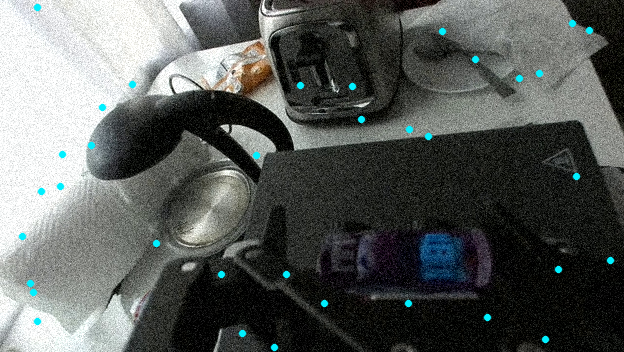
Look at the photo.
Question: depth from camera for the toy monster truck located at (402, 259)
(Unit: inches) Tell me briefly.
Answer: 5.5 inches, roughly.

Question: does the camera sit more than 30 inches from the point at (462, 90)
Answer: nope

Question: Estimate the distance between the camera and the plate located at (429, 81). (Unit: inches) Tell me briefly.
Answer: That's 20.7 inches.

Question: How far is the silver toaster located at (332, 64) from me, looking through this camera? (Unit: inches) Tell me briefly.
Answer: I'd estimate 18.2 inches.

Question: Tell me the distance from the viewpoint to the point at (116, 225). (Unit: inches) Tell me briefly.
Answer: 17.9 inches.

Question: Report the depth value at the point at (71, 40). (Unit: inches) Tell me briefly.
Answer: The point at (71, 40) sits about 25.3 inches away.

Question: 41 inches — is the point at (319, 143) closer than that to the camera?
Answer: yep

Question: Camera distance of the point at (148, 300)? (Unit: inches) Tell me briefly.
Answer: Depth: 3.7 inches.

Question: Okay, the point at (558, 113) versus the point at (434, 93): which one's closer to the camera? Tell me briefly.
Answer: The point at (558, 113) is the nearer one.

